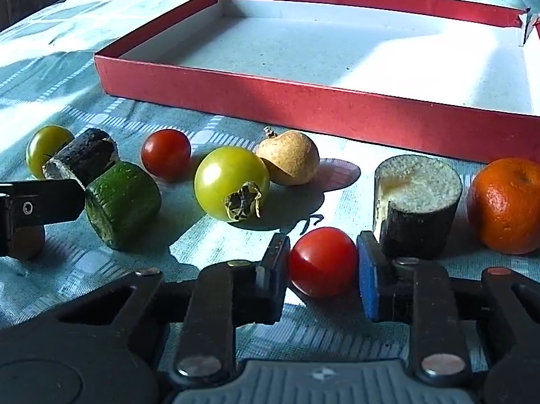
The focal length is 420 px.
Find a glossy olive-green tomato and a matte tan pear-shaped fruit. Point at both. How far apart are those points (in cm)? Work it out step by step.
Glossy olive-green tomato: at (231, 181), depth ≈ 17.3 cm
Matte tan pear-shaped fruit: at (290, 156), depth ≈ 19.2 cm
Gap across the image ≈ 2.6 cm
Depth gap = 19.2 - 17.3 = 1.9 cm
Total distance = √(gap across the image² + depth gap²) = √(2.6² + 1.9²) = 3.2 cm
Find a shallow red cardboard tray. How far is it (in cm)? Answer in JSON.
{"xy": [411, 123], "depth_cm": 21.3}
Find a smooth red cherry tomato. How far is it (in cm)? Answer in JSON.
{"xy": [324, 254], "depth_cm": 12.6}
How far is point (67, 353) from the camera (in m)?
0.052
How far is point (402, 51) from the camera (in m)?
0.330
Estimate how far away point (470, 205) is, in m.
0.170
